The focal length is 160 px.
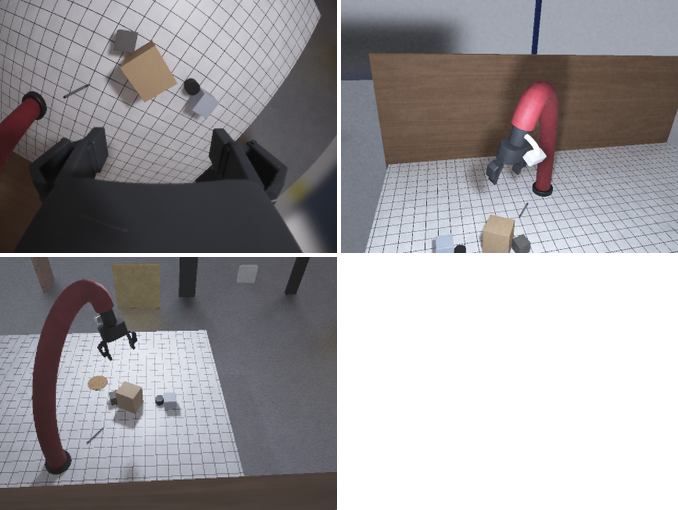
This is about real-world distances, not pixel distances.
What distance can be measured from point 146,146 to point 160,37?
329 millimetres

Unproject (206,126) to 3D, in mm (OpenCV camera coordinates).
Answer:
(122, 3, 503)

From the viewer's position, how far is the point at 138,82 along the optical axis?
0.929ft

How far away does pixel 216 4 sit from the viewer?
0.952 feet

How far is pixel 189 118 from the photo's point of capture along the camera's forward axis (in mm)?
472

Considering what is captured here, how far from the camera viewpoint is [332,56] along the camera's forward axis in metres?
1.14

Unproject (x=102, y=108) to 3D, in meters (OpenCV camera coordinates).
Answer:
(-0.179, -0.046, 0.409)

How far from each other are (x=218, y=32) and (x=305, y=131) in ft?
8.14

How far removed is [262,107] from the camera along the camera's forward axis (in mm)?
497

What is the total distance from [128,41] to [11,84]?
40.1cm

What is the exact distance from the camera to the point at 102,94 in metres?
0.39

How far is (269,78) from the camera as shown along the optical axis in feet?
1.42

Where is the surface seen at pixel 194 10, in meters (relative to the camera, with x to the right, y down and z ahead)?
(0.063, -0.261, 0.295)

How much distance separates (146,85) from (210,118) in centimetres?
26.6

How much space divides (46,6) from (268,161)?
1.560 ft

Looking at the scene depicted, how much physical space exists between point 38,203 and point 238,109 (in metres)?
0.78

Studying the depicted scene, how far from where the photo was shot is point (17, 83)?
311 mm

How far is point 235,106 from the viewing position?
47.4cm
